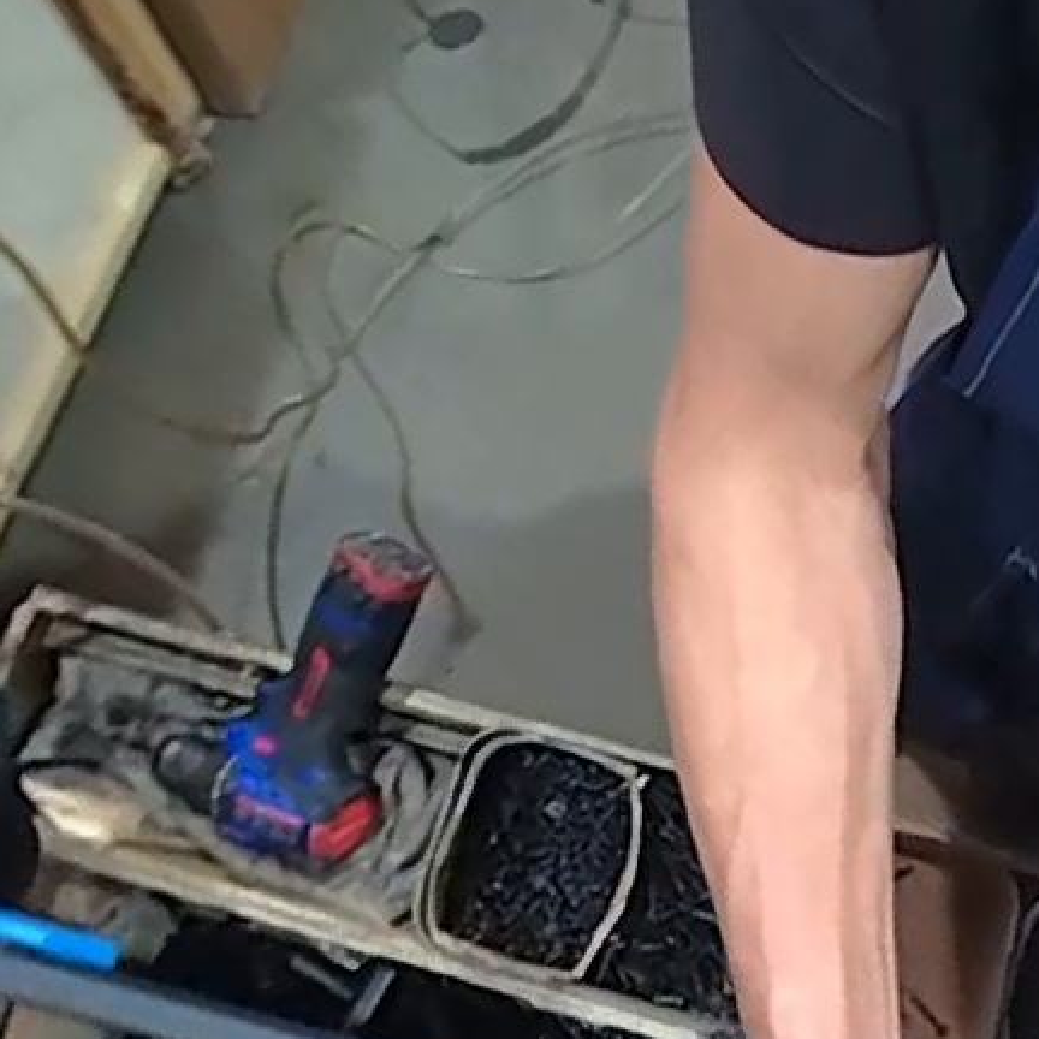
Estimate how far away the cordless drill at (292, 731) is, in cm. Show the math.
Edges: (422, 557), (197, 813)
True size ~ 20.0 cm
Size in pixels = sqrt((422 - 197)**2 + (813 - 557)**2) = 341 px
Focal length ~ 1390 px
Distance from the camera = focal length * true size / size in pixels = 1390 * 20.0 / 341 = 81.5 cm
